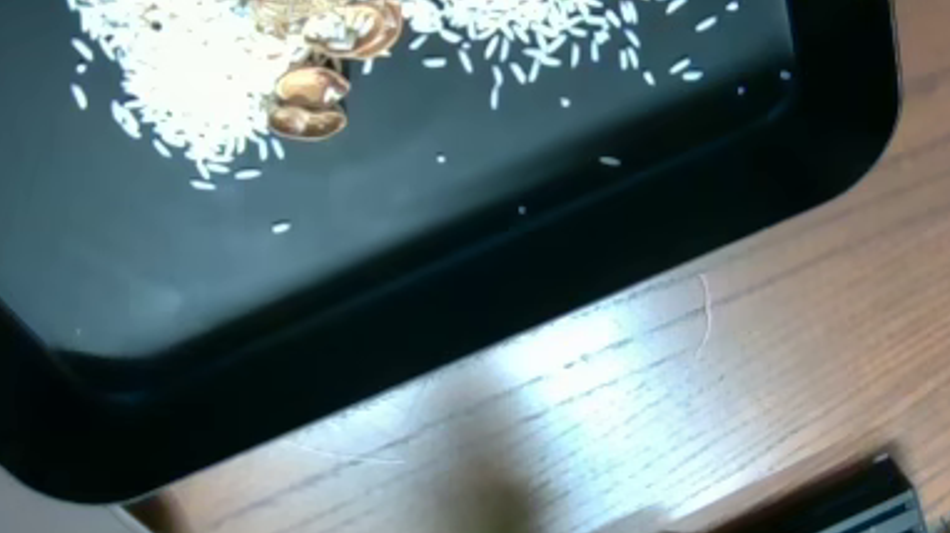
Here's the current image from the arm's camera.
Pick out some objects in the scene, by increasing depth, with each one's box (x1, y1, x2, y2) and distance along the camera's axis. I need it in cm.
brown nut shell: [274, 67, 352, 110], 22.0 cm
brown nut shell: [269, 105, 347, 142], 22.6 cm

